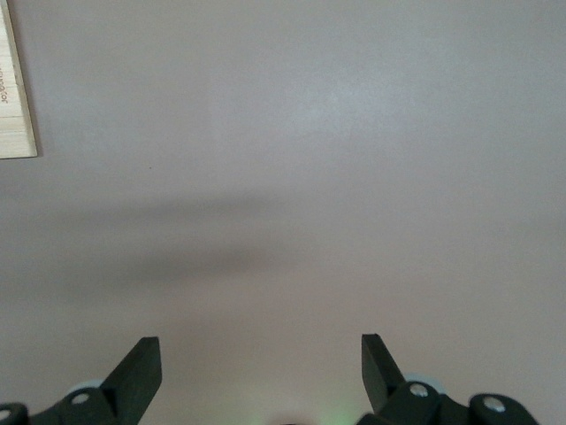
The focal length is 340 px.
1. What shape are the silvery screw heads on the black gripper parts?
Round
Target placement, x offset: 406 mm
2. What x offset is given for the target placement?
The x offset given for the target placement is 406 mm.
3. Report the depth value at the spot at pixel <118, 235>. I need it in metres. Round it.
0.60 meters
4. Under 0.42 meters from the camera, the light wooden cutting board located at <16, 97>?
No
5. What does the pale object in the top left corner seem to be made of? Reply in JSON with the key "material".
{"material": "wood"}
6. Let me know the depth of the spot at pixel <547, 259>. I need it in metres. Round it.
0.60 meters
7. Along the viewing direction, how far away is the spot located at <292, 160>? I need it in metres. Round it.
0.57 meters
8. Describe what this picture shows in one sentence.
Two black gripper fingers reach in from the bottom edge over a mostly empty, smooth greyish surface, with part of a pale wooden object at the top left.
